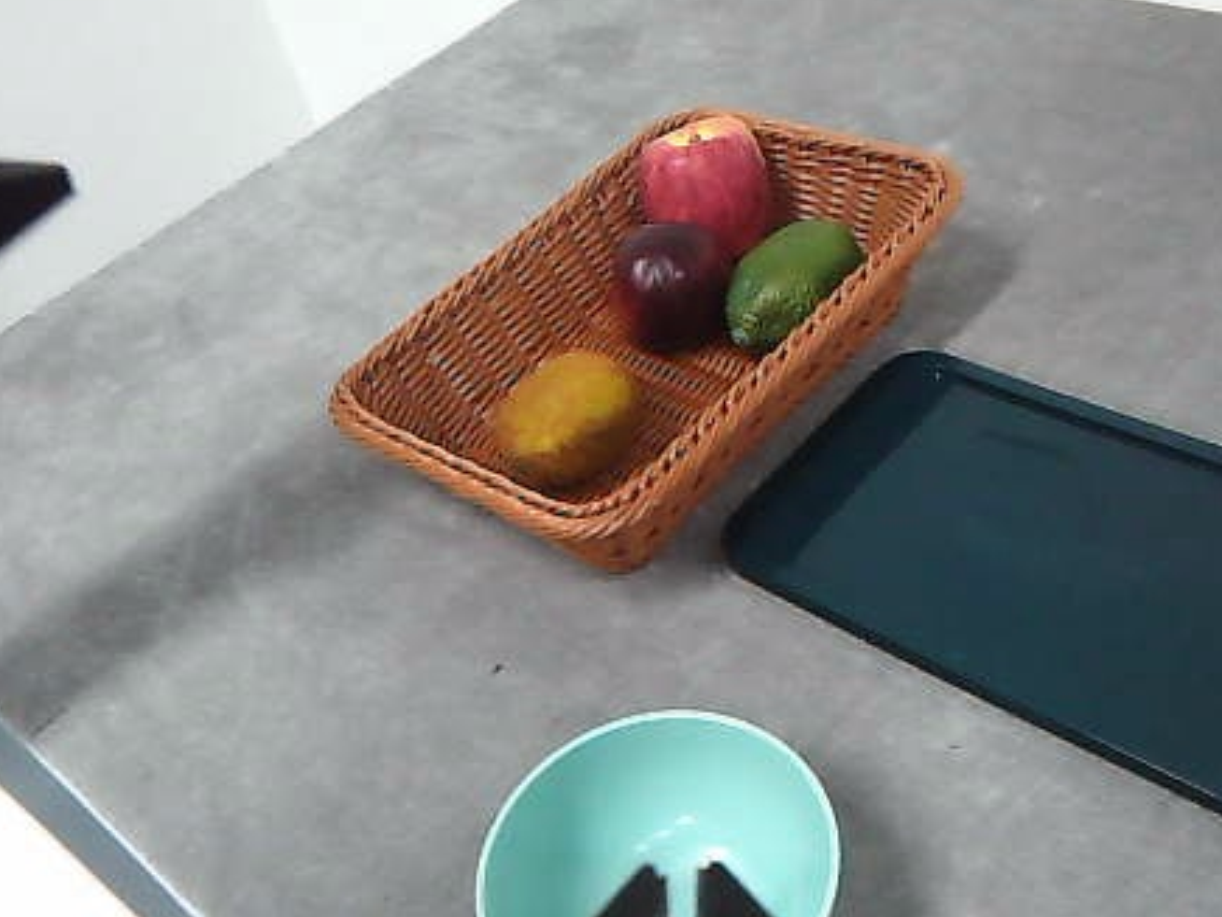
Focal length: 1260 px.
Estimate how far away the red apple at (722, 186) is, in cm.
65.4
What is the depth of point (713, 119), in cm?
66.1
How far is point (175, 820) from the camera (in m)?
0.524
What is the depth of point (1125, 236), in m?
0.660
